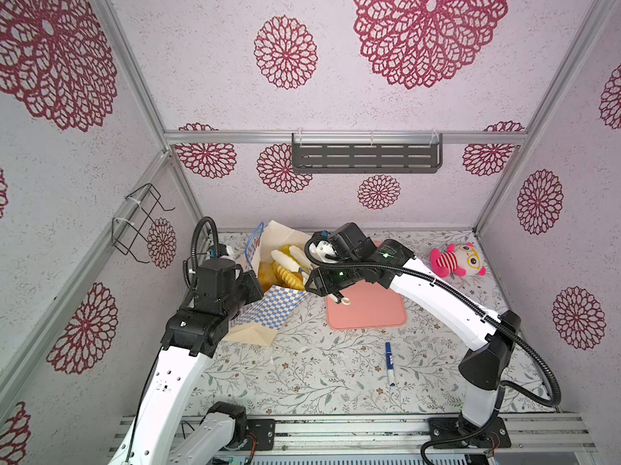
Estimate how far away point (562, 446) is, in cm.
75.4
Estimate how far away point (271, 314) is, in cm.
80.6
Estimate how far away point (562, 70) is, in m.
0.799
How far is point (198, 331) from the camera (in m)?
0.459
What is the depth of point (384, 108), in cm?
90.0
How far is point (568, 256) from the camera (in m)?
0.825
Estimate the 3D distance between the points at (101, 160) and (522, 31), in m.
1.123
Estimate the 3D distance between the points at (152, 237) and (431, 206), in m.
1.041
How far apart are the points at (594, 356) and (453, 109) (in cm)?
79.4
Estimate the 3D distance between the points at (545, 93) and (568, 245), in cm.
45.3
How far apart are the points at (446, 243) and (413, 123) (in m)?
0.504
